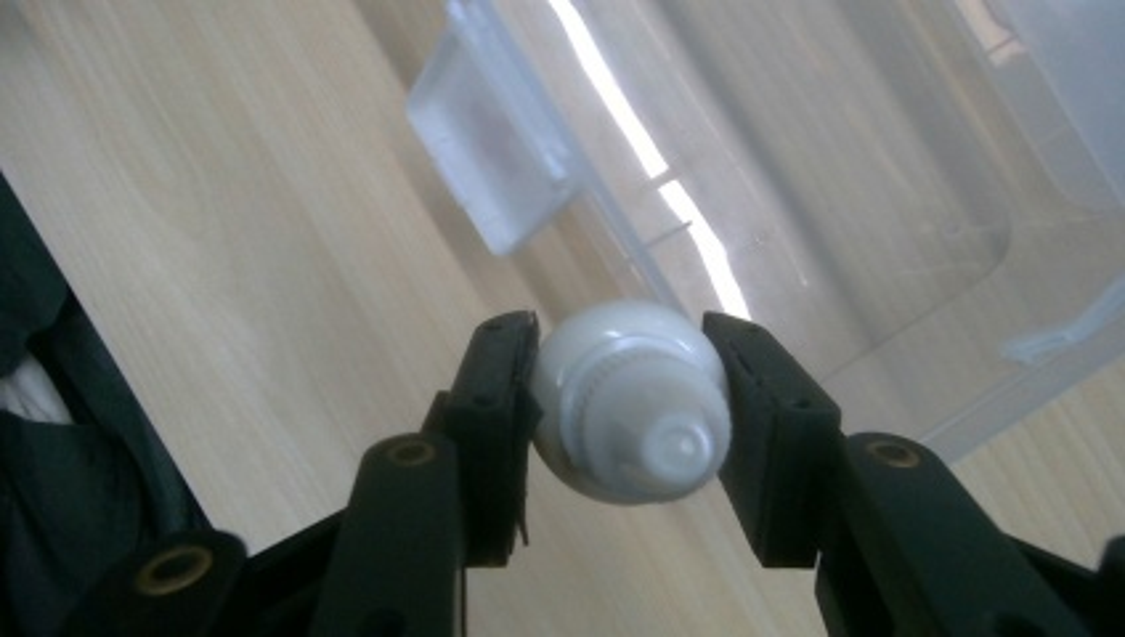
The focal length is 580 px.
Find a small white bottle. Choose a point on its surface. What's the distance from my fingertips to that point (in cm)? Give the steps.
Where the fingertips would meet: pixel (607, 352), depth ≈ 11.2 cm
Small white bottle: pixel (627, 378), depth ≈ 7.9 cm
Forward = object depth − fingertip depth = 7.9 − 11.2 = -3.3 cm
Right of the fingertips ≈ 0.0 cm
Down from the fingertips ≈ 0.2 cm
Distance = √(forward² + right² + down²) = √((-3.3)² + 0.0² + 0.2²) = 3.3 cm
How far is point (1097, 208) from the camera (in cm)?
26.9
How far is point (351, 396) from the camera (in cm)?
26.2
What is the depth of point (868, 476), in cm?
6.5
